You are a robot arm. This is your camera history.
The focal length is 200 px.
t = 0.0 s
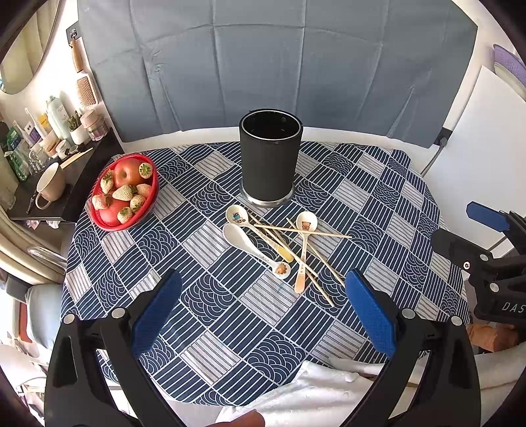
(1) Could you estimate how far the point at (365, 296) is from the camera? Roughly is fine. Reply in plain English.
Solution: The point at (365, 296) appears at a camera distance of 8 cm.
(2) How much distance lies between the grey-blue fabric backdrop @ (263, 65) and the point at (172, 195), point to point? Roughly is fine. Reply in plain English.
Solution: The vector from the grey-blue fabric backdrop @ (263, 65) to the point at (172, 195) has a length of 38 cm.
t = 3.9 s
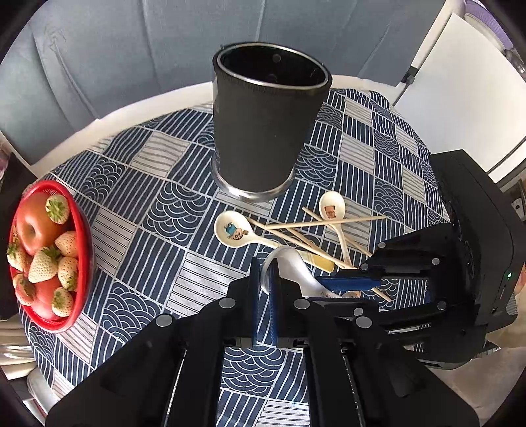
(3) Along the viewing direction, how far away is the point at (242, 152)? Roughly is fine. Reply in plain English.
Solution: The picture puts the point at (242, 152) at a depth of 19 cm.
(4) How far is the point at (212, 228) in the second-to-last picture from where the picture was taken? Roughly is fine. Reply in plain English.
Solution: The point at (212, 228) in the second-to-last picture appears at a camera distance of 38 cm.
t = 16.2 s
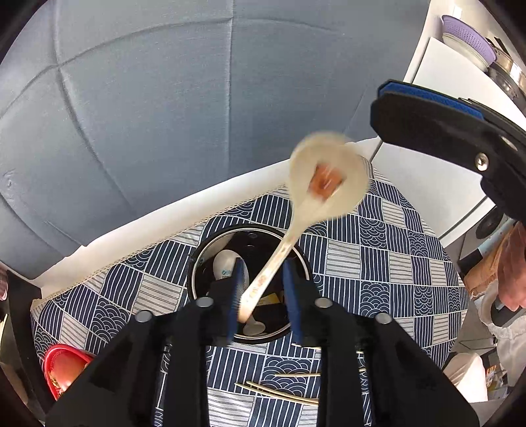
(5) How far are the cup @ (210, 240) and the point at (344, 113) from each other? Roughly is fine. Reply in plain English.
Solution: The vector from the cup @ (210, 240) to the point at (344, 113) has a length of 44 cm.
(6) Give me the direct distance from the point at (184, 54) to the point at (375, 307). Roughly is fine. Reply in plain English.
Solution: The distance of the point at (184, 54) from the point at (375, 307) is about 48 cm.
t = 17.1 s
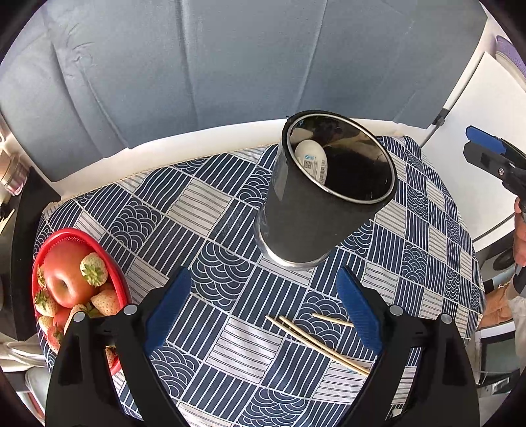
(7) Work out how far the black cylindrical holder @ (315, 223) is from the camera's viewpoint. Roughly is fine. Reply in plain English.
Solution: From the lens, the black cylindrical holder @ (315, 223) is about 15 cm away.
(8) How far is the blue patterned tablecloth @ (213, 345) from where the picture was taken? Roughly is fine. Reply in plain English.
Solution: The picture puts the blue patterned tablecloth @ (213, 345) at a depth of 20 cm.
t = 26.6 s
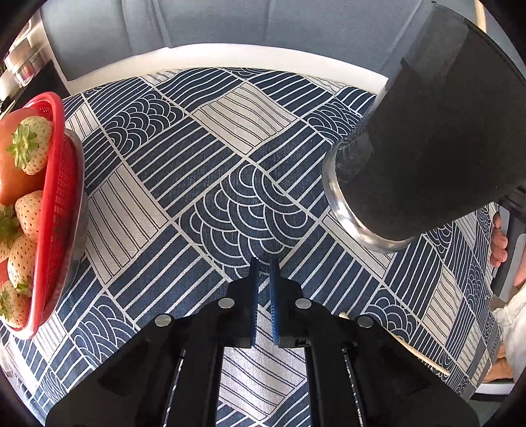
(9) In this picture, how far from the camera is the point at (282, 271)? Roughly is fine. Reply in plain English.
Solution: The z-distance from the camera to the point at (282, 271) is 13 cm.
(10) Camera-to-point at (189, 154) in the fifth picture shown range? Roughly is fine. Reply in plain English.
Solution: In camera coordinates, the point at (189, 154) in the fifth picture shown has a depth of 15 cm.
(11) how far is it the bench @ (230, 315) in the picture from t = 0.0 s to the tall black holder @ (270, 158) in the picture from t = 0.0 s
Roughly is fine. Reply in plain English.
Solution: Straight-line distance, the bench @ (230, 315) in the picture from t = 0.0 s to the tall black holder @ (270, 158) in the picture from t = 0.0 s: 26 cm.
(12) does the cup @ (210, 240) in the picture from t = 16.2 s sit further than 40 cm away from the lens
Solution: no
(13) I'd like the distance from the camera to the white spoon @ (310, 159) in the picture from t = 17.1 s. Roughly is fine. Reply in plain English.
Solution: Measured from the camera, the white spoon @ (310, 159) in the picture from t = 17.1 s is 19 cm away.
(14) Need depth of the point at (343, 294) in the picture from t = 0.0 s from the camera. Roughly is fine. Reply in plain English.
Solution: The distance between the lens and the point at (343, 294) in the picture from t = 0.0 s is 32 cm.
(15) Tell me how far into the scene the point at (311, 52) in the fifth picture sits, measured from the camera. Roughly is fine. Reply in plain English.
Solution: Relative to the camera, the point at (311, 52) in the fifth picture sits at a depth of 23 cm.
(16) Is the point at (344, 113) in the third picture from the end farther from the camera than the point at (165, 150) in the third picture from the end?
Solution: yes
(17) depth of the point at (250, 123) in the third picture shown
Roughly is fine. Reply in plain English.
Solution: The depth of the point at (250, 123) in the third picture shown is 31 cm.
